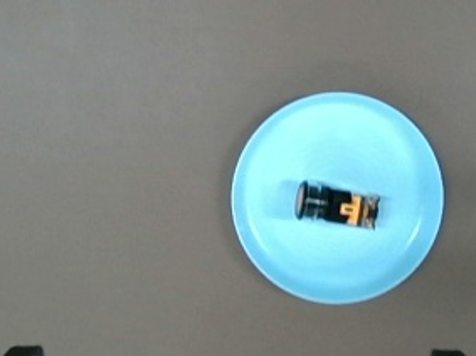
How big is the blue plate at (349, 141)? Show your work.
True size ≈ 18.5 cm
Edges: (232, 198), (443, 198)
Size in pixels = 443 − 232 = 211 px
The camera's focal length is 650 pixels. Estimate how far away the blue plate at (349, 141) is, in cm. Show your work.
Depth = focal length × true size / size in pixels = 650 × 18.5 / 211 = 57.0 cm
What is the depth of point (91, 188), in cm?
58.6
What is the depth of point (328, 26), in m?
0.584
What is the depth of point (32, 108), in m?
0.582
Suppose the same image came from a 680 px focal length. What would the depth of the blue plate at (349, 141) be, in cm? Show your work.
Depth = focal length × true size / size in pixels = 680 × 18.5 / 211 = 59.6 cm
